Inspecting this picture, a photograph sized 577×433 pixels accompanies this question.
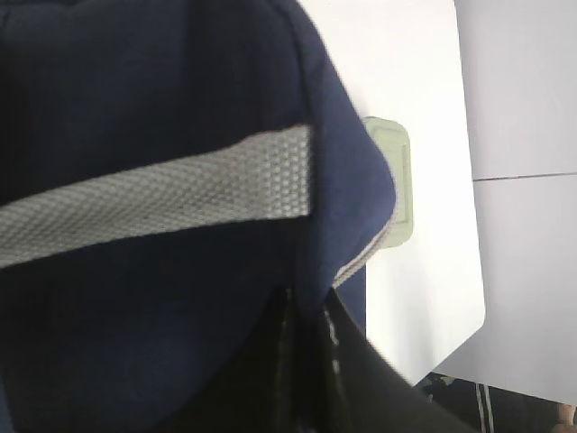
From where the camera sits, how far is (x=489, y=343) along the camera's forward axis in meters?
0.77

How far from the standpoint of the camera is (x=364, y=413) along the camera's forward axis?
0.214 feet

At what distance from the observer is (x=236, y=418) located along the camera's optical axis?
0.06 meters

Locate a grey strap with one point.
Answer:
(162, 203)

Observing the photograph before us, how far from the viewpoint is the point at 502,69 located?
720 mm

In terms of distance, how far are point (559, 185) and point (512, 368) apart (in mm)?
311

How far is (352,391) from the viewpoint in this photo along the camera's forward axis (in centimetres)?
7.1

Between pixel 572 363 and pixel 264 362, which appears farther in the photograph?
pixel 572 363

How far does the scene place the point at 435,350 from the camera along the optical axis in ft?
2.08

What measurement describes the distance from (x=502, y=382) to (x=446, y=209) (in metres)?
0.32

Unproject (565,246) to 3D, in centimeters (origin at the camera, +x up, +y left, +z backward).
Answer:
(-6.8, -42.2, -68.1)

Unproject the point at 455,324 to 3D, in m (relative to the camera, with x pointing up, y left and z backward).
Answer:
(-0.189, -0.259, -0.691)

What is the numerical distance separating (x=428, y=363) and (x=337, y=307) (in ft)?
1.92

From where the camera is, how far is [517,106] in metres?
0.71

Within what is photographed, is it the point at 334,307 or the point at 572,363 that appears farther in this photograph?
the point at 572,363

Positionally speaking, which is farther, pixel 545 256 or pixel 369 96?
pixel 545 256

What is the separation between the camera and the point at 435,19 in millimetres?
679
